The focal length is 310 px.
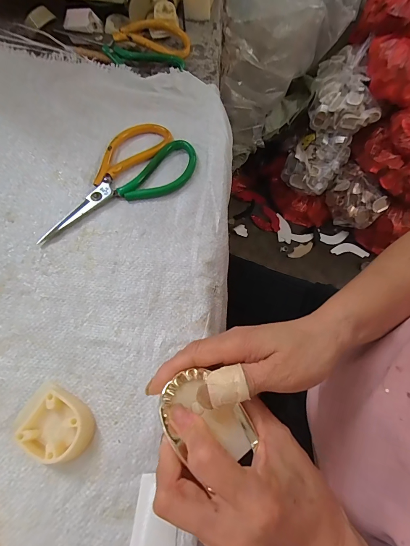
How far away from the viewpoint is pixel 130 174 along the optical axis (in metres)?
0.356

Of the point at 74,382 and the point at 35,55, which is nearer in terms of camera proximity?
the point at 74,382

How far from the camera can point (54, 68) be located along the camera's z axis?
1.322ft

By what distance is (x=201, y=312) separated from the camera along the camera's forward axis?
0.299 meters

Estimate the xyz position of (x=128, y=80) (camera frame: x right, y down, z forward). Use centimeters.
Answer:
(-9.7, -24.4, 38.6)

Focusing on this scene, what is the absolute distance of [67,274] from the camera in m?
0.310

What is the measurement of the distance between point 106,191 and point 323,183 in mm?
886

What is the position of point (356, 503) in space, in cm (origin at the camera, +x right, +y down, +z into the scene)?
(11.5, 17.6, 23.3)

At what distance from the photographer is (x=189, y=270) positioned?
1.020ft

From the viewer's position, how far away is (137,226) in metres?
0.331

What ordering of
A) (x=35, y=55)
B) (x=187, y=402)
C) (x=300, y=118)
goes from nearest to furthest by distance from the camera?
(x=187, y=402), (x=35, y=55), (x=300, y=118)

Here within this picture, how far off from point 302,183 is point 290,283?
25.48 inches

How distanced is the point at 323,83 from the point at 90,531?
44.68 inches

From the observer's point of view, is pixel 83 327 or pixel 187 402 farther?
pixel 83 327

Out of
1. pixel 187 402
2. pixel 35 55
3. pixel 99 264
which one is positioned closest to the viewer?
pixel 187 402

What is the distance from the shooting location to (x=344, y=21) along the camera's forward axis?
0.881m

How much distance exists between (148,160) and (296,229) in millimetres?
894

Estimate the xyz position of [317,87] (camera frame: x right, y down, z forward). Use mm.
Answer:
(346, -569, 935)

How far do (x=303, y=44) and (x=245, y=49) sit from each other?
0.556 feet

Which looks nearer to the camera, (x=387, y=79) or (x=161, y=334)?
(x=161, y=334)

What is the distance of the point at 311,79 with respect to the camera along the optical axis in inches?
36.45

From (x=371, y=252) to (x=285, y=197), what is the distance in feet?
1.230

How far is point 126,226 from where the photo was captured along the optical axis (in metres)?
0.330
